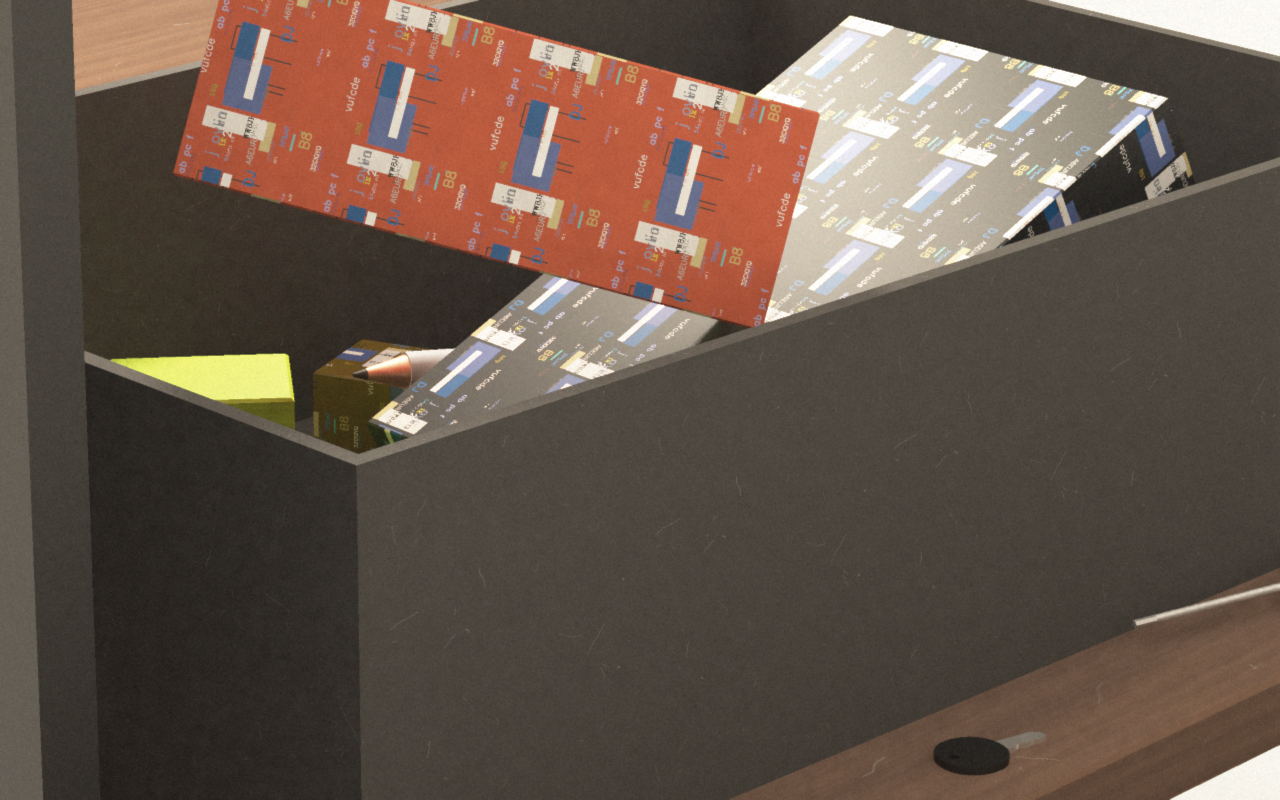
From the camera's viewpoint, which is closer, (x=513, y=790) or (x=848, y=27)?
(x=513, y=790)

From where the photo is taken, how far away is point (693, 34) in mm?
2071

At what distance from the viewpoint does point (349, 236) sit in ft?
6.390

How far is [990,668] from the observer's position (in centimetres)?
169.0

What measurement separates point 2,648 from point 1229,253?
0.649m

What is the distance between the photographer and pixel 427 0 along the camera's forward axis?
103.72 inches

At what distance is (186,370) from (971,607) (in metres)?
0.337

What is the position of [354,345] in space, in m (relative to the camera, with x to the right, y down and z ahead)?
(-0.121, -0.023, 1.921)

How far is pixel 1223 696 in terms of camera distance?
66.47 inches

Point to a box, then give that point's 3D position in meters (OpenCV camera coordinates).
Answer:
(502,148), at (-0.049, -0.089, 1.609)

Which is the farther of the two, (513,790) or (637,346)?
(637,346)

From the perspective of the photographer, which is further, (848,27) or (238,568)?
(848,27)

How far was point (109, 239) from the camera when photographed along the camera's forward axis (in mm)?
1852

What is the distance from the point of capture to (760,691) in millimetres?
1597

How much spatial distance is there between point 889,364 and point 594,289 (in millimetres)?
246

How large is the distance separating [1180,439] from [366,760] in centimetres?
41.7

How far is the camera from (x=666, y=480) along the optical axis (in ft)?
5.032

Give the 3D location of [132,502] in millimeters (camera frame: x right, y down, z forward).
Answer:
(-169, 34, 1517)
